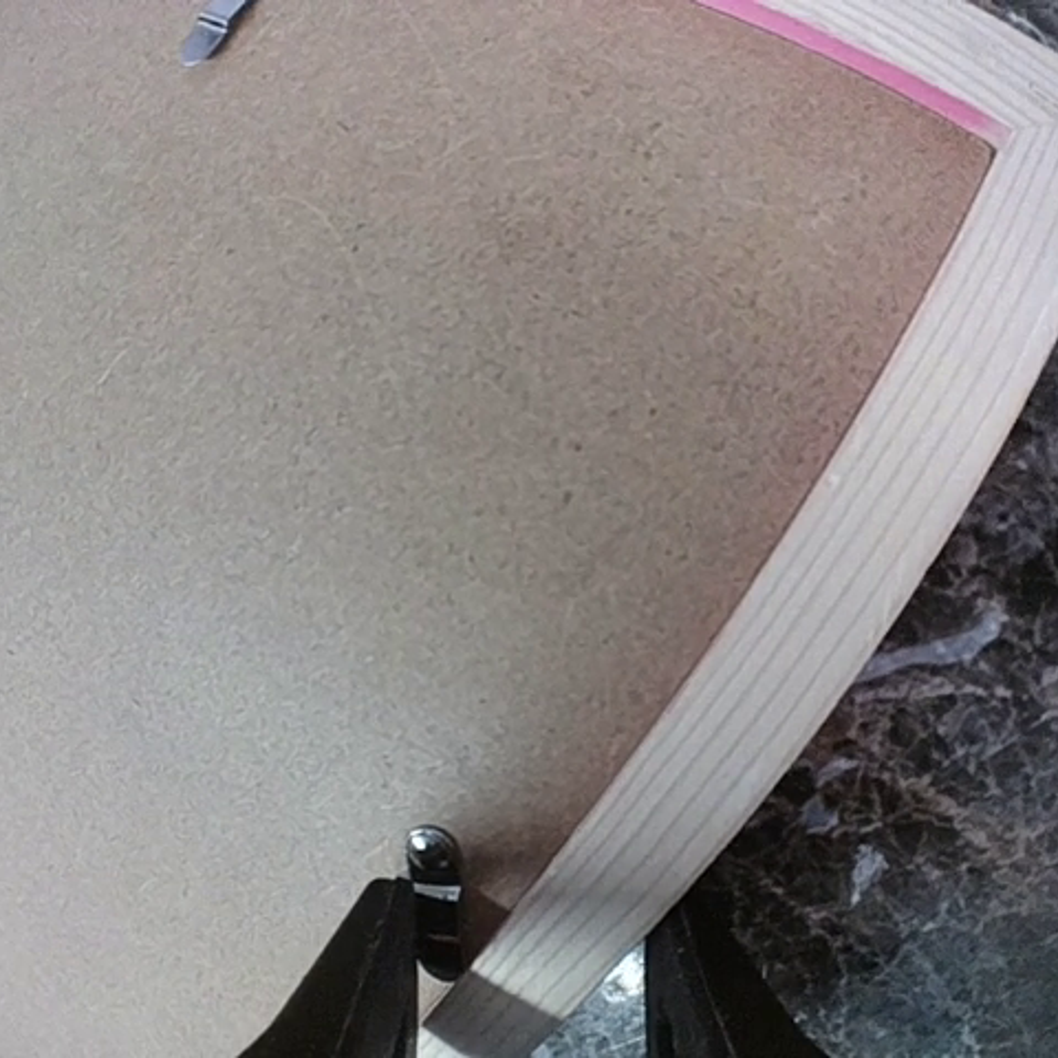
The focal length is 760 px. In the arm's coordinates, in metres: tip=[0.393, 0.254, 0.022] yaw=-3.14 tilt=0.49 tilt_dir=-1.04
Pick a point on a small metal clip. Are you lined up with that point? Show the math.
Small metal clip: pixel (206, 38)
Going straight down, the gripper lands at: (534, 913)
Gap right in the picture ~ -0.061 m
Gap up in the picture ~ 0.140 m
Picture right, in the arm's axes = (cos(yaw), sin(yaw)) = (cos(-3.14), sin(-3.14)) = (-1.000, -0.002)
Picture up, in the arm's axes = (-sin(yaw), cos(yaw)) = (0.002, -1.000)
Move = gap right * picture right + gap up * picture up = -0.061 * (-1.000, -0.002) + 0.140 * (0.002, -1.000) = (0.061, -0.140) m
Goal = tip + move = (0.393, 0.254) + (0.061, -0.140) = (0.454, 0.114) m
Length of the move = sqrt(0.061**2 + (-0.140)**2) = 0.153 m
Lined up (within 0.02 m)? 0.153 >= 0.02, so no
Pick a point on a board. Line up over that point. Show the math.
Board: pixel (397, 417)
Going straight down, the gripper lands at: (534, 913)
Gap right in the picture ~ -0.020 m
Gap up in the picture ~ 0.067 m
Picture right, in the arm's axes = (cos(yaw), sin(yaw)) = (cos(-3.14), sin(-3.14)) = (-1.000, -0.002)
Picture up, in the arm's axes = (-sin(yaw), cos(yaw)) = (0.002, -1.000)
Move = gap right * picture right + gap up * picture up = -0.020 * (-1.000, -0.002) + 0.067 * (0.002, -1.000) = (0.020, -0.067) m
Goal = tip + move = (0.393, 0.254) + (0.020, -0.067) = (0.413, 0.187) m
Length of the move = sqrt(0.020**2 + (-0.067)**2) = 0.070 m
Lined up already (within 0.02 m)? 0.070 >= 0.02, so no
